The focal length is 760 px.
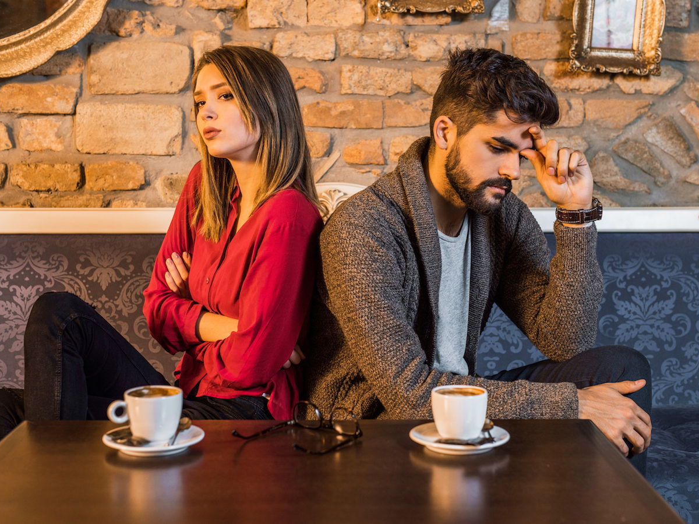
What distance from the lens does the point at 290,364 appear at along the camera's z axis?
64.4 inches

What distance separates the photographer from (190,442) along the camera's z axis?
1026mm

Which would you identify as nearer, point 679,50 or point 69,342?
point 69,342

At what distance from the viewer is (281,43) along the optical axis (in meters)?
2.30

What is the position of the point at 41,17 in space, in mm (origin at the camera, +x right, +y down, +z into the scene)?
(-907, -718, 2223)

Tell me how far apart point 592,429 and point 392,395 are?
39 centimetres

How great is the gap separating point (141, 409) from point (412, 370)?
55 centimetres

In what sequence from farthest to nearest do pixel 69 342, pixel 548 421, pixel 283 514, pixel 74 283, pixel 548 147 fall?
pixel 74 283 → pixel 548 147 → pixel 69 342 → pixel 548 421 → pixel 283 514

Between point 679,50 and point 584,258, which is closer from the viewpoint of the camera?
point 584,258

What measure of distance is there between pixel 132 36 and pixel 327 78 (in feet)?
1.96

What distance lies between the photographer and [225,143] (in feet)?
5.50

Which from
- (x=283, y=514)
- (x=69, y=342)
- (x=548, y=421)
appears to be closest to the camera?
(x=283, y=514)

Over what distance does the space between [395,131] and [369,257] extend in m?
0.98

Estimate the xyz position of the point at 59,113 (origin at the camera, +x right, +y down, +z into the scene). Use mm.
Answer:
(-873, -447, 2278)

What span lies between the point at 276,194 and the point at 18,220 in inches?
36.4

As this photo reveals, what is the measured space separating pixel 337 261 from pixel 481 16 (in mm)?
1213

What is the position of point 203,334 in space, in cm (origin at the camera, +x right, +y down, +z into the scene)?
(-32, 16, 166)

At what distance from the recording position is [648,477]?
169 centimetres

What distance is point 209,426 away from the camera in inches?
45.1

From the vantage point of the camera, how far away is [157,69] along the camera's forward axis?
89.8 inches

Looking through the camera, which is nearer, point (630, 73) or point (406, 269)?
point (406, 269)

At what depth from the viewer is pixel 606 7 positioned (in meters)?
2.32

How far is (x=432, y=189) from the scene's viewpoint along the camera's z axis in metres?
1.71
